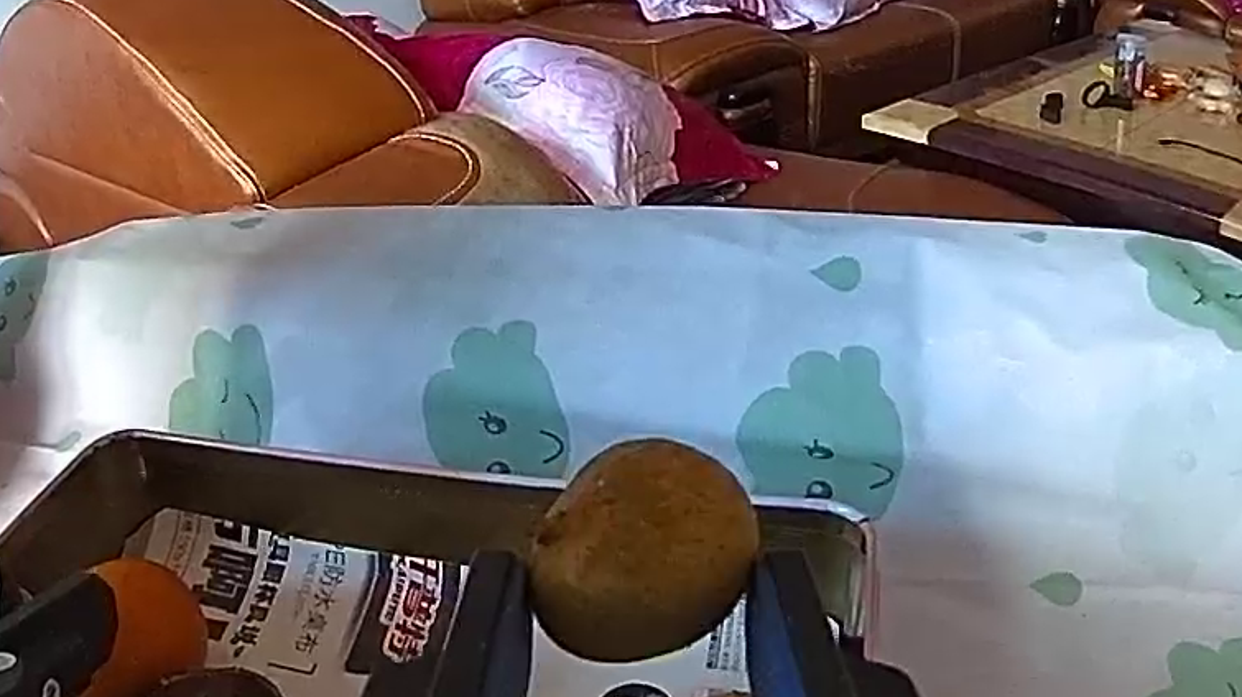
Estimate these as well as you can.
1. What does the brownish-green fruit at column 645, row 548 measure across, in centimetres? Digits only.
2.9
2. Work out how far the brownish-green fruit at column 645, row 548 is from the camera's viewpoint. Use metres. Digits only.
0.111
